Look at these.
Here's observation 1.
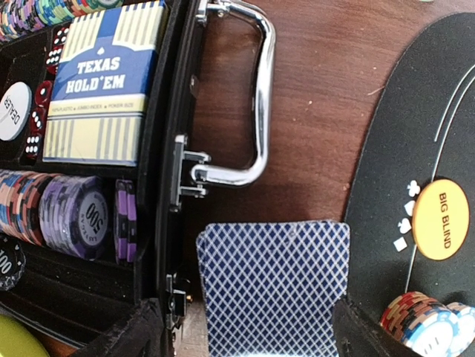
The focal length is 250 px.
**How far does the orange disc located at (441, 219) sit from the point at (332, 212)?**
2.8 inches.

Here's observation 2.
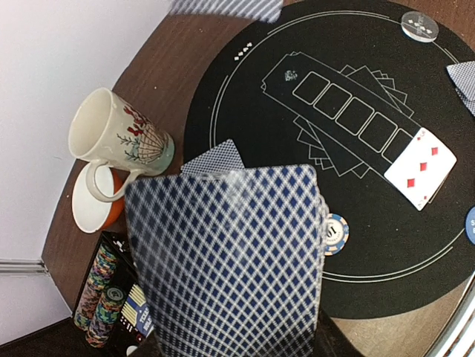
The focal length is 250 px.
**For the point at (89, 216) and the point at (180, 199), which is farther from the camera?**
The point at (89, 216).

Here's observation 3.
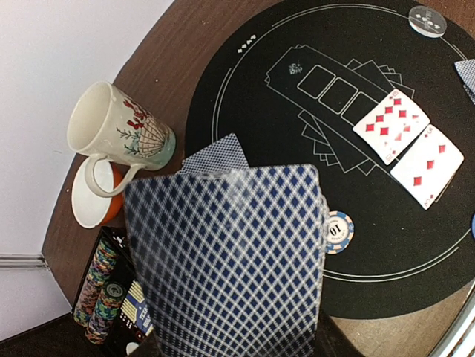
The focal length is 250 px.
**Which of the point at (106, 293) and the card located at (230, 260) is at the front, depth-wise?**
The card located at (230, 260).

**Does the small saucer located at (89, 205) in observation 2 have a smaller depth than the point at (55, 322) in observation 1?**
No.

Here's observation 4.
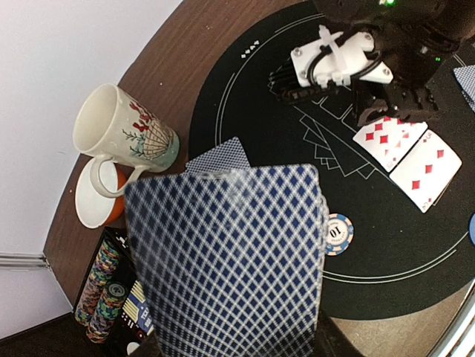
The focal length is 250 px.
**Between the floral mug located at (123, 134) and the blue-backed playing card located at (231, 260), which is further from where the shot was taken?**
The floral mug.

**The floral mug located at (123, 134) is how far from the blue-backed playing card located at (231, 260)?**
9.8 inches.

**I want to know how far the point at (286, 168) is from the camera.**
2.6 inches.

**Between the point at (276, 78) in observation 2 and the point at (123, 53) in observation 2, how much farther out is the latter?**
4.9 inches.

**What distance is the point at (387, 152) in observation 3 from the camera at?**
9.9 inches.

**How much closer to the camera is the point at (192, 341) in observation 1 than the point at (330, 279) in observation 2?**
5.2 inches.

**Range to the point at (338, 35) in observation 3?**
11.7 inches.

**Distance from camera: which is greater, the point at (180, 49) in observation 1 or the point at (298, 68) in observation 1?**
The point at (298, 68) in observation 1.

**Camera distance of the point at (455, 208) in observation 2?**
8.6 inches.

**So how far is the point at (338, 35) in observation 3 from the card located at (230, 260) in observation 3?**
14.1 inches.

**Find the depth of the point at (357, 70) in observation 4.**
6.1 inches.

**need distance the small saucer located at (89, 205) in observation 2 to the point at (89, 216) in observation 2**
0.9 inches.

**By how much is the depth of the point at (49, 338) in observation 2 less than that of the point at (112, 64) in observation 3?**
5.8 inches.

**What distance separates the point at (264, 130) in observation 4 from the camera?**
12.7 inches.

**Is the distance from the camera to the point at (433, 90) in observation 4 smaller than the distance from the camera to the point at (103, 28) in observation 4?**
Yes.

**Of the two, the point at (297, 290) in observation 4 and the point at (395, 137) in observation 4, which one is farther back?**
The point at (395, 137) in observation 4.

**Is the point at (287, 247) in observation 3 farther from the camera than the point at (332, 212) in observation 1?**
No.

